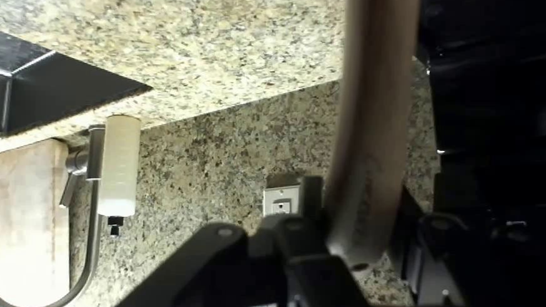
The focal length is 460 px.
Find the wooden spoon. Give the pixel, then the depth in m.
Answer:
[381, 79], 0.131 m

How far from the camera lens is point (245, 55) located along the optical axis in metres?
0.586

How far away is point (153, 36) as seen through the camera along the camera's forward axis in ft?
1.756

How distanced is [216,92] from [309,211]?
58.8 cm

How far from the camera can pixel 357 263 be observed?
0.145 metres

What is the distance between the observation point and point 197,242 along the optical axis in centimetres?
11.6

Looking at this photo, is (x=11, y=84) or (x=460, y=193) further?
(x=11, y=84)

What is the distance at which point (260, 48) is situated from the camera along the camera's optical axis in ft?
1.846

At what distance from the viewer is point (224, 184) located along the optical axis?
753mm

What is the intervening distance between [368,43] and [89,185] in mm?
940

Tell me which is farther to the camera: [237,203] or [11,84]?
[11,84]

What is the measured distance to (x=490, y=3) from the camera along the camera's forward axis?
1.175 ft

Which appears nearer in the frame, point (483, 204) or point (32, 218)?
point (483, 204)

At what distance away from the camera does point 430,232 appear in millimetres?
130

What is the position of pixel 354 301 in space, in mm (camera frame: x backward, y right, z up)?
(-88, 16, -29)

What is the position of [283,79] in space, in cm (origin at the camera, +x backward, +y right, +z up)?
(-65.9, 1.6, 10.6)

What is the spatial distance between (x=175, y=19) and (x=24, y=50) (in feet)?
1.977

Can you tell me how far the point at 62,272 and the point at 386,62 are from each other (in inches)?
38.40
